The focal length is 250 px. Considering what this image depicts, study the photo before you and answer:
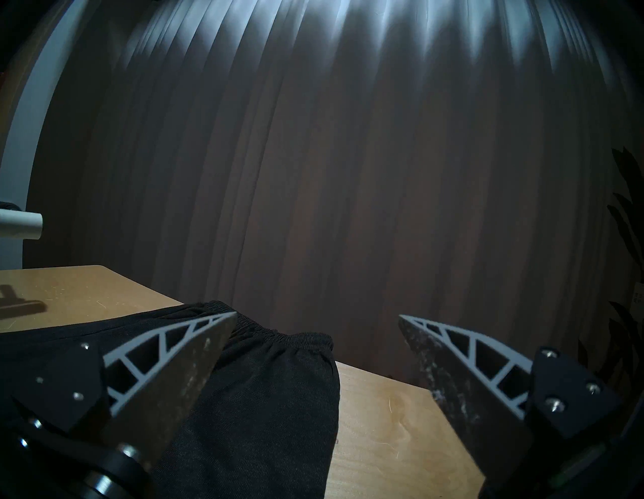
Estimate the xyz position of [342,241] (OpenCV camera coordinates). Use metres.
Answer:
(0.110, -0.031, 1.104)

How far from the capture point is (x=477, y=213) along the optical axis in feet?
2.97

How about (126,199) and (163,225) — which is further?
(126,199)

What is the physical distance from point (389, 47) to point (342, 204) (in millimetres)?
804

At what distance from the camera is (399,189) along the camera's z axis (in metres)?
1.03

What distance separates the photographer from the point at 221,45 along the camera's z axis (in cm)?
128.6

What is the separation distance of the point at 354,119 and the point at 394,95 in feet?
0.68

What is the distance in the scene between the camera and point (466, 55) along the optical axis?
3.050 ft

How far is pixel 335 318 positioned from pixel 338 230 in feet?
1.32

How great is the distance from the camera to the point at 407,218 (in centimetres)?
101.8

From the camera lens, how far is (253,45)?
4.008ft

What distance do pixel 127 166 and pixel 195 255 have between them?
88.1 centimetres

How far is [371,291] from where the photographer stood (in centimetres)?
107.0

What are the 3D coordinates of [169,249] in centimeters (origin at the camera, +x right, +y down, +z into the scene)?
(-85.8, 0.7, 134.8)

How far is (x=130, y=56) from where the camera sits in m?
1.55

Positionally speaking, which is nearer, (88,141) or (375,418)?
(375,418)

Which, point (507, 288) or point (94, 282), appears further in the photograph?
point (507, 288)

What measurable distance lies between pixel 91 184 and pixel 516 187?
2.66 m

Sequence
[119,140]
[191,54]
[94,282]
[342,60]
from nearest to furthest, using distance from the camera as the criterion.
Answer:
[94,282] → [342,60] → [191,54] → [119,140]

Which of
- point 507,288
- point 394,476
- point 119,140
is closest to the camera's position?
point 394,476

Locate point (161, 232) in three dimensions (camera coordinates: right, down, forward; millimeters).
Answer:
(-923, -90, 1366)

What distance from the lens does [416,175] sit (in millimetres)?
1003

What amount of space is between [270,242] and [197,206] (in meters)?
0.48
